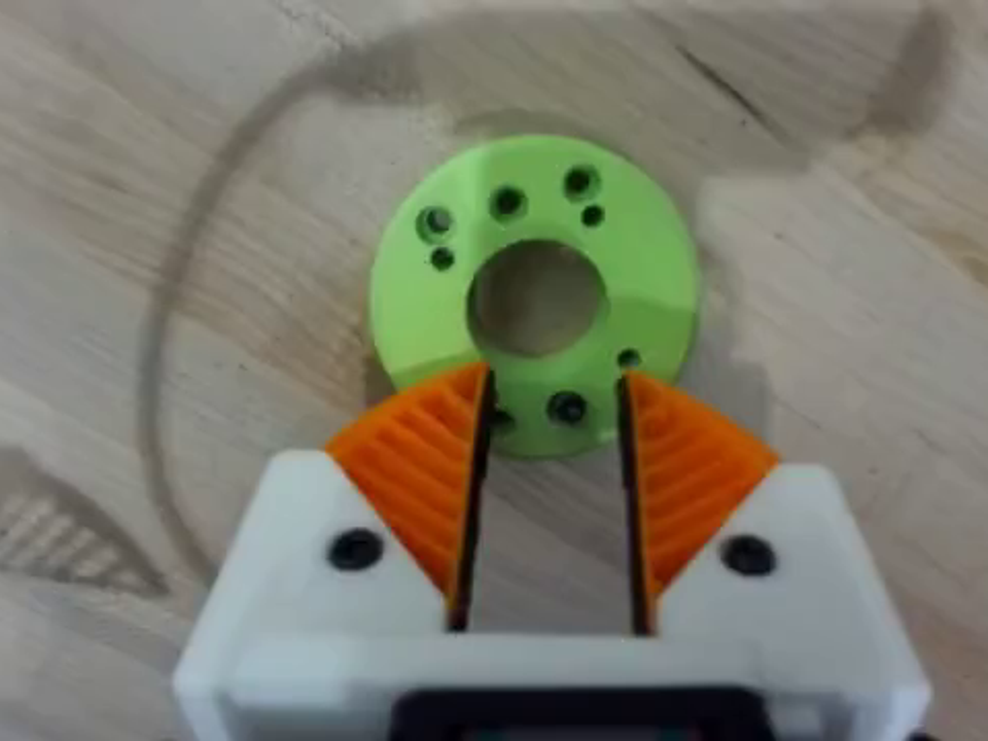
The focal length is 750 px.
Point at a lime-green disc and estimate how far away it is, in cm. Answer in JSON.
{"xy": [530, 188], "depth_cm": 18.8}
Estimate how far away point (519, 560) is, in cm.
24.2
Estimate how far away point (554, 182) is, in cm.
18.8
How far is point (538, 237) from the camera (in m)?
0.193
